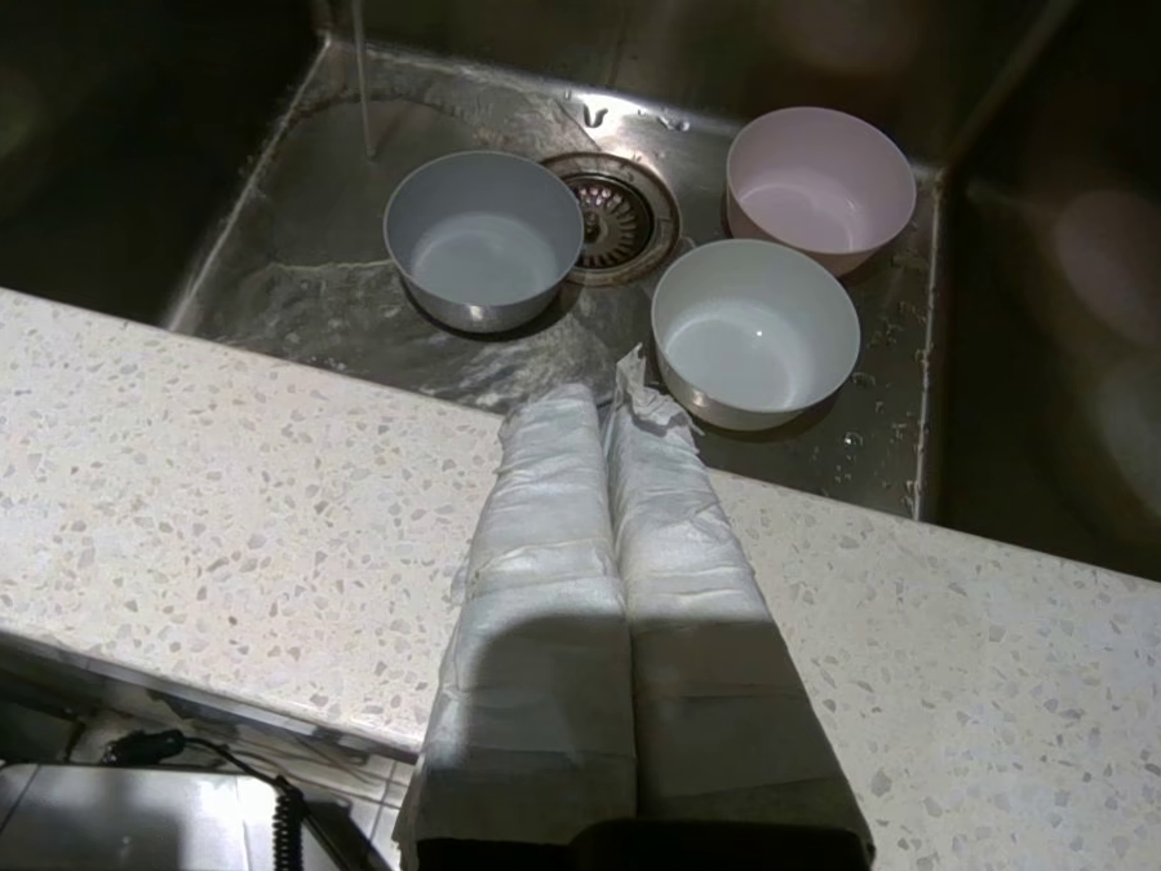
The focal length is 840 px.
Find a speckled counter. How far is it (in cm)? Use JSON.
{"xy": [74, 441], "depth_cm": 23.0}
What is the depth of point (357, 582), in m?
0.216
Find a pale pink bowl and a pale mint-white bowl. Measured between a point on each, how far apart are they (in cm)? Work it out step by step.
Pale pink bowl: at (820, 181), depth ≈ 56.8 cm
Pale mint-white bowl: at (754, 327), depth ≈ 52.1 cm
Gap across the image ≈ 12.3 cm
Depth gap = 56.8 − 52.1 = 4.7 cm
Distance = √(gap across the image² + depth gap²) = √(12.3² + 4.7²) = 13.2 cm
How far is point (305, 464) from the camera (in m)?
0.232
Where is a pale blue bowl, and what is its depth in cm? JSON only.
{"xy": [482, 238], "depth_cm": 54.9}
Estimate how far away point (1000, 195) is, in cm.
50.7
